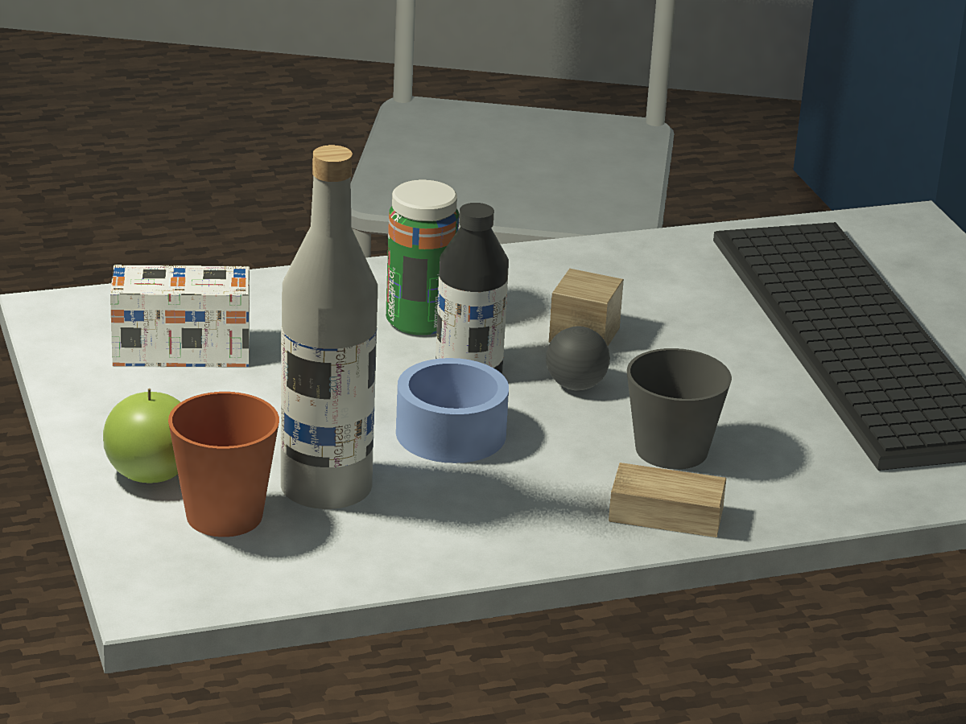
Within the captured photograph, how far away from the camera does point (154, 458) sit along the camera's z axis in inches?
79.53

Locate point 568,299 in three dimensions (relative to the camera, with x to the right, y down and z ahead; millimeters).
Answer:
(78, -57, 2269)

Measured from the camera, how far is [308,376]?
1.978 m

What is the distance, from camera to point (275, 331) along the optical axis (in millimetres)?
2292

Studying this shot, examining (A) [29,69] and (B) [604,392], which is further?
(A) [29,69]

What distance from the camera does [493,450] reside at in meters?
2.121

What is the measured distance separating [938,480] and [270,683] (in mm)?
1343

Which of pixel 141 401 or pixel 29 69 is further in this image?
pixel 29 69

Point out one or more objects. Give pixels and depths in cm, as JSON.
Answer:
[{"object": "bottle", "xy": [472, 291], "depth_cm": 217.4}, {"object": "keyboard", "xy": [855, 342], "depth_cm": 229.0}]

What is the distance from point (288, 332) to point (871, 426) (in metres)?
0.530

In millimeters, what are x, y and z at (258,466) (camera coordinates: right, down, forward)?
(-177, 82, 1966)

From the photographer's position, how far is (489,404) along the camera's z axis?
2101 millimetres

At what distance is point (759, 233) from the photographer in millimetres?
2475

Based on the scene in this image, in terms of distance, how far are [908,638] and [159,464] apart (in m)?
1.638

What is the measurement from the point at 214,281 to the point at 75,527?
310 millimetres

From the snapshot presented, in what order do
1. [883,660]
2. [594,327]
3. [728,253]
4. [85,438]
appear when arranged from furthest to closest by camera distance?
[883,660], [728,253], [594,327], [85,438]

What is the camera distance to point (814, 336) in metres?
2.296

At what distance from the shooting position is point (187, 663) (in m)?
3.274
